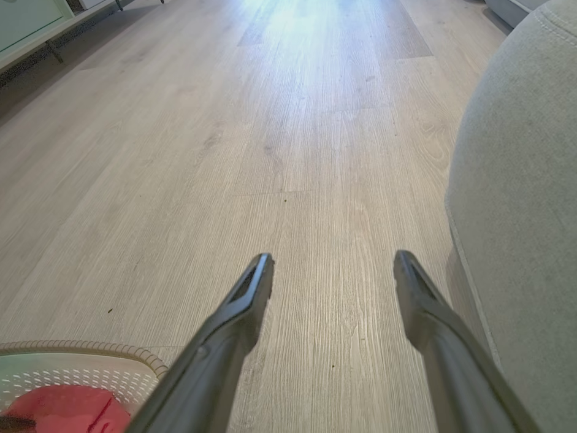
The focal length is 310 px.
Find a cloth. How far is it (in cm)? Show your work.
Pixel: (70, 409)
Endpoints: (7, 409), (124, 409)
Size in the image = 124 - 7 = 117 px
Actual size ~ 12.2 cm
Depth = focal length * actual size / size in the image = 310 * 12.2 / 117 = 32.3 cm
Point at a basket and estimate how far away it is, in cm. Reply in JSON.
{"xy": [8, 369], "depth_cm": 30.6}
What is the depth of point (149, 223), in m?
0.625
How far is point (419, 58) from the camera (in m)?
1.009
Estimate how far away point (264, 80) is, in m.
1.034
